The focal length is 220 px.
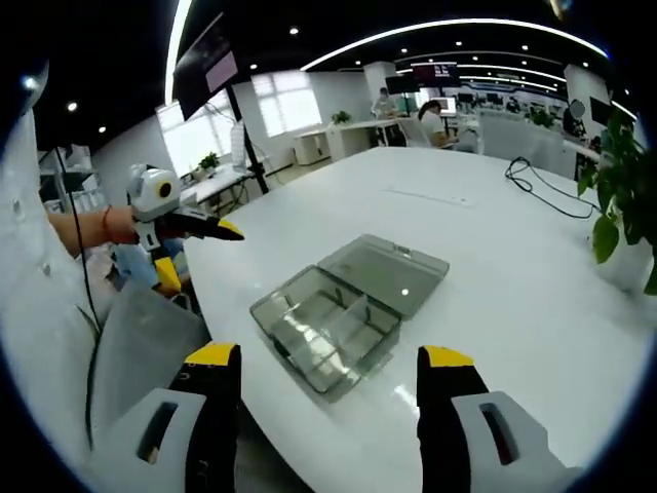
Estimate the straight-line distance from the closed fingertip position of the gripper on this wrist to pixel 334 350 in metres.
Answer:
0.131

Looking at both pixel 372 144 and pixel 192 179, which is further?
pixel 372 144

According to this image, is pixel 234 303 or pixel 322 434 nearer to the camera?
pixel 322 434

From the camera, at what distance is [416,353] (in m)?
0.215

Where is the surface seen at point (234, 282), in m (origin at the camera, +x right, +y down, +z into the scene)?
(-0.193, 0.065, 0.412)

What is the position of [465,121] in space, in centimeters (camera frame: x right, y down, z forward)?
(177.5, -168.5, 203.6)

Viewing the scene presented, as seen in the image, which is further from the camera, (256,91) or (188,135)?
(256,91)

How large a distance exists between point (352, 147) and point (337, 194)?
369.8 centimetres

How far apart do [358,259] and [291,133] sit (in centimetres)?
533.1

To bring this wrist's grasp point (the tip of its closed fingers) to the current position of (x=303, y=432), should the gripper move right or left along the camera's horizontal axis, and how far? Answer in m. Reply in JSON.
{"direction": "left", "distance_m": 0.031}

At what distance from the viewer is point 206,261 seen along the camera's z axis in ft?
1.703

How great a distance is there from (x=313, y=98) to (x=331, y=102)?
1.753 ft

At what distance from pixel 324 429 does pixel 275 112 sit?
5557 millimetres

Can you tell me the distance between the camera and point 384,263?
0.320 m

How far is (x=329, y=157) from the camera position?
4.843m

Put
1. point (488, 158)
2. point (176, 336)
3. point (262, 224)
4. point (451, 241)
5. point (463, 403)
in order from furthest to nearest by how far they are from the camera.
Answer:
1. point (488, 158)
2. point (262, 224)
3. point (451, 241)
4. point (176, 336)
5. point (463, 403)

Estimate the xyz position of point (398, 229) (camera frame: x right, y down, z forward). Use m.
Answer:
(0.144, -0.045, 0.430)

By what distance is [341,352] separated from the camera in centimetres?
24.1

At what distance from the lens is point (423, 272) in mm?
285

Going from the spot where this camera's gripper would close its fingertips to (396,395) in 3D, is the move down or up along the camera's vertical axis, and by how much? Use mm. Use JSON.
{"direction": "down", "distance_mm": 88}

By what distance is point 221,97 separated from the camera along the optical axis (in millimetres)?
3503

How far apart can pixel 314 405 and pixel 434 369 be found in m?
0.152

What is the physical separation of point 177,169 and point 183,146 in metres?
0.533

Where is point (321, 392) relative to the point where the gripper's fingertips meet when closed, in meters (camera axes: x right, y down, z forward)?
(-0.010, 0.062, 0.036)

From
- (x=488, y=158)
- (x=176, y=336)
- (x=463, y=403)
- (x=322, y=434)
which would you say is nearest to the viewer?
(x=463, y=403)

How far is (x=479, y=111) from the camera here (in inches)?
44.19

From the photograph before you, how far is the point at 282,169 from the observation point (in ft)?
16.168
